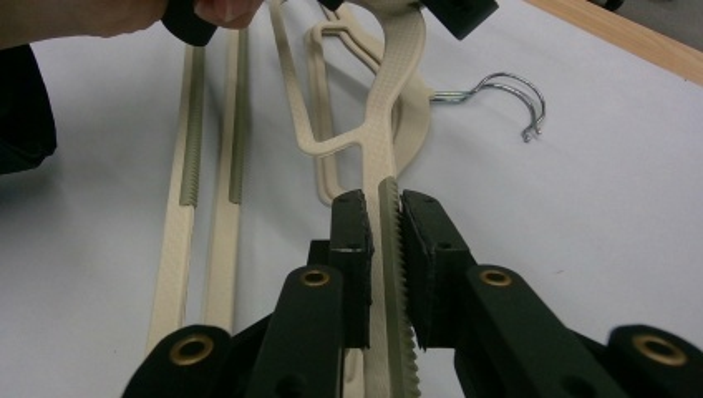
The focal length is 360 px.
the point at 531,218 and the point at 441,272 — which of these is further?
the point at 531,218

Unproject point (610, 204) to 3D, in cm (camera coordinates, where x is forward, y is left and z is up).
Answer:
(21.3, -15.6, -0.3)

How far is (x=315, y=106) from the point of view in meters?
0.23

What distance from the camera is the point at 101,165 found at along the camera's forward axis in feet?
0.64

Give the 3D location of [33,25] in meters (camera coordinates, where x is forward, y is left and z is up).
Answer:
(0.139, 0.123, 0.068)

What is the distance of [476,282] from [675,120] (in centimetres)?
29.0

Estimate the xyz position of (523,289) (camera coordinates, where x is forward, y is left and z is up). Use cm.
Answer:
(6.7, -3.2, -1.7)

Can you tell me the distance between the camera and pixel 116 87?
0.738 ft

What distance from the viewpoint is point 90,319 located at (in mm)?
155

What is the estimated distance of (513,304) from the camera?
0.06m

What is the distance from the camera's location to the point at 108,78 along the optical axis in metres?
0.23

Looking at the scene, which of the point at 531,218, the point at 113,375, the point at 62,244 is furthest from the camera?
the point at 531,218

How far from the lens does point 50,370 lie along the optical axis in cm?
14.4

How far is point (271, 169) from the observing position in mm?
204

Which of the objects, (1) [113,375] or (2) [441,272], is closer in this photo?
(2) [441,272]

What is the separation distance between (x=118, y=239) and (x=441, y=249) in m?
0.17

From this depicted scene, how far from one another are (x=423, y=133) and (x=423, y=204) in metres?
0.14

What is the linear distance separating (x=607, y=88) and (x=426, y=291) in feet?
0.92

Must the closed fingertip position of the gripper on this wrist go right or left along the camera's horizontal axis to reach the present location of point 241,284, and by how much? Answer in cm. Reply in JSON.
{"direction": "left", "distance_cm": 6.0}

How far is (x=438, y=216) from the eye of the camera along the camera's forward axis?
8.8cm

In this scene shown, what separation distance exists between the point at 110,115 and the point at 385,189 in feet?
0.64

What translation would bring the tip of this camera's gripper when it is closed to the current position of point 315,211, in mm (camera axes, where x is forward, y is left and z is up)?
(81, 27, 2)

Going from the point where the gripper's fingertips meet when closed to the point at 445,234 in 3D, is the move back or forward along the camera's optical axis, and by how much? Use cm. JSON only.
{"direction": "back", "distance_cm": 3.2}

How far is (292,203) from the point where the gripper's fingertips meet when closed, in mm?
92

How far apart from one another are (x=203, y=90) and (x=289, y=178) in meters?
0.09

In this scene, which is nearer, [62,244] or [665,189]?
[62,244]

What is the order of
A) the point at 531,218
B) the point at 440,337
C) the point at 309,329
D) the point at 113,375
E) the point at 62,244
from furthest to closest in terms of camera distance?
the point at 531,218, the point at 62,244, the point at 113,375, the point at 440,337, the point at 309,329
